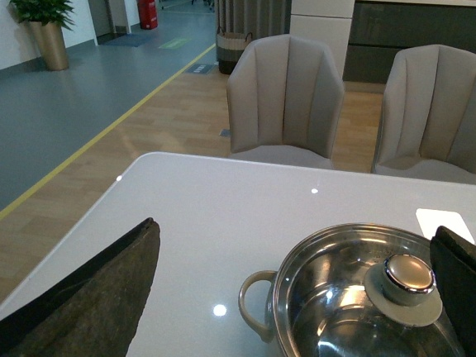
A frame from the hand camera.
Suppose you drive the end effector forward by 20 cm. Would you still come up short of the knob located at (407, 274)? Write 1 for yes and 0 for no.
0
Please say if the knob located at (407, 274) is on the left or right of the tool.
The answer is right.
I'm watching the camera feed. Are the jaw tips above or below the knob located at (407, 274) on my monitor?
In the photo, the jaw tips are above the knob located at (407, 274).
